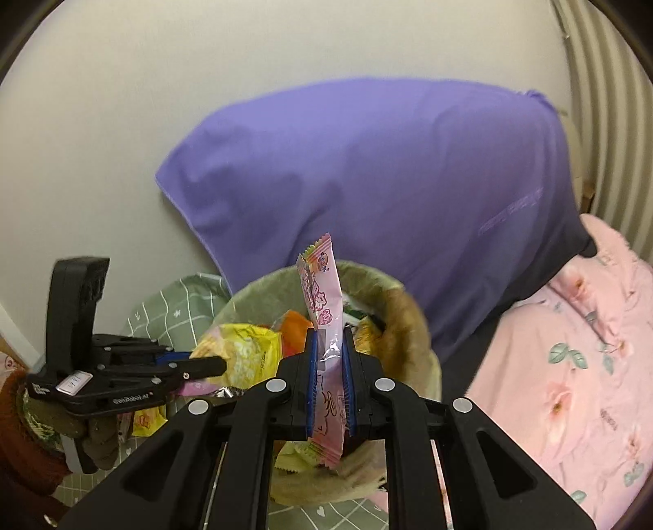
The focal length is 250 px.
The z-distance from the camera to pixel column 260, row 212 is 29 centimeters.
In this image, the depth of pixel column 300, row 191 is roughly 28 centimeters.
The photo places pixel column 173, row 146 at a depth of 29 centimeters.
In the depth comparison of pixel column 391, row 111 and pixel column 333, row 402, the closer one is pixel column 333, row 402.
